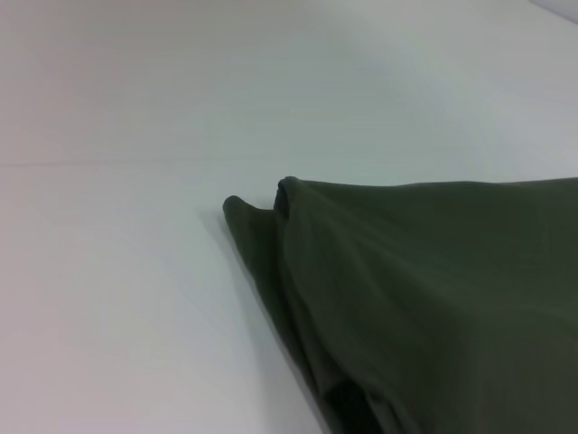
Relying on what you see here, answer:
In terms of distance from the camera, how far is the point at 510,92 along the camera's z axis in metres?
0.651

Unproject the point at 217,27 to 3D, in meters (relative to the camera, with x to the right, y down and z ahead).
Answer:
(-0.076, -0.224, 0.642)

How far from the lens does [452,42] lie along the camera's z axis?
775 millimetres

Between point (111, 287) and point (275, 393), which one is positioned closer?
point (275, 393)

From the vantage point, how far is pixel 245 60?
57.7 centimetres

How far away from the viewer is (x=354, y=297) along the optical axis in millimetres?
261

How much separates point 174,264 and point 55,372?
89 millimetres

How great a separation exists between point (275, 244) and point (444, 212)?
0.148 metres

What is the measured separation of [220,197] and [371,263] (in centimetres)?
12.8

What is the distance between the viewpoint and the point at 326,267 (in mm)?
274

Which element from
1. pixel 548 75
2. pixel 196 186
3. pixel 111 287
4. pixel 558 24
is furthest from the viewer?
pixel 558 24

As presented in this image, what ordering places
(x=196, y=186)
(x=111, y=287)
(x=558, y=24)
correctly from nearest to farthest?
(x=111, y=287) < (x=196, y=186) < (x=558, y=24)

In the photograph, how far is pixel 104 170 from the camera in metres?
0.370

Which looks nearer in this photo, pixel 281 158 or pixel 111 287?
pixel 111 287

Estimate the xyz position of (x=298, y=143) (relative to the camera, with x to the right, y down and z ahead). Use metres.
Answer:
(0.013, -0.063, 0.449)

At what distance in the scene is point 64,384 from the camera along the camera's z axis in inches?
9.23

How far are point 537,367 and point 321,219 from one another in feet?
0.429

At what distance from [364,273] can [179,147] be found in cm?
19.8

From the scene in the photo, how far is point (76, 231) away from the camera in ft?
1.032

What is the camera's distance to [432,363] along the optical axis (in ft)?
0.785

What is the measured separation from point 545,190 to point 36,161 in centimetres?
38.5

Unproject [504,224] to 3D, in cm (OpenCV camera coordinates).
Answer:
(15.8, 0.3, 39.6)
